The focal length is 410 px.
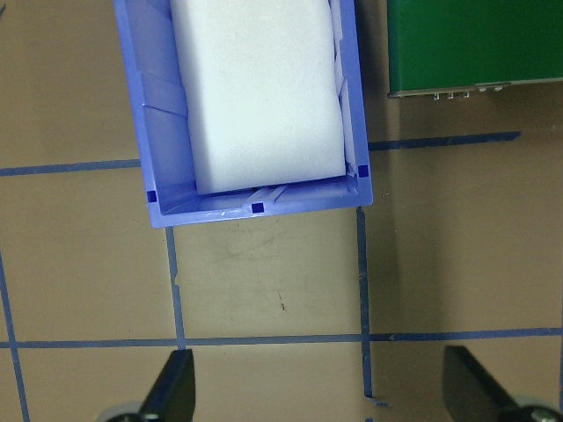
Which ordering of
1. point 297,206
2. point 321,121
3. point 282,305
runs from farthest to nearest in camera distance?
point 282,305 > point 321,121 > point 297,206

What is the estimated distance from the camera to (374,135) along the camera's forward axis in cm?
49.1

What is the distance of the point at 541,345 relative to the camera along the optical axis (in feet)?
1.675

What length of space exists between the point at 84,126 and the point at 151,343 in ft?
1.009

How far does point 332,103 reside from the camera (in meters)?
0.452

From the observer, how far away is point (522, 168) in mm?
479

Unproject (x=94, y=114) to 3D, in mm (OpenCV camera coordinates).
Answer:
(-246, -125, 525)

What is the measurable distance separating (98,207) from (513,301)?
1.795 ft

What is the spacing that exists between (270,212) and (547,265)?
36.2 cm

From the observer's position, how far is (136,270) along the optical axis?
0.554 metres

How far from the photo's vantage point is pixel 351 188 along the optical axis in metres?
0.388

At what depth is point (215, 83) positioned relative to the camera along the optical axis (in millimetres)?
461

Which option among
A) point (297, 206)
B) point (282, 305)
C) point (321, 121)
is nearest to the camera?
point (297, 206)

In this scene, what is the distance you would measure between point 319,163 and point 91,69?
31.5cm

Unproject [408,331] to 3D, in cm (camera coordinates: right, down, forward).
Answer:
(16.0, 15.5, 52.6)

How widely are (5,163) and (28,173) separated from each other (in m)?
0.035

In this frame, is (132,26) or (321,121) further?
(321,121)

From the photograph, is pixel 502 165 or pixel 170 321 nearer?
pixel 502 165

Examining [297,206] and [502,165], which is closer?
[297,206]

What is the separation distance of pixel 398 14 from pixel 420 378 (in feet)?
1.445

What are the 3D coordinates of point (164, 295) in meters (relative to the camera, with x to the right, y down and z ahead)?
(-0.164, 0.115, 0.555)

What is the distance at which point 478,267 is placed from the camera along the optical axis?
19.81 inches

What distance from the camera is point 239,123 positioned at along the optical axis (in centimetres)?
46.5
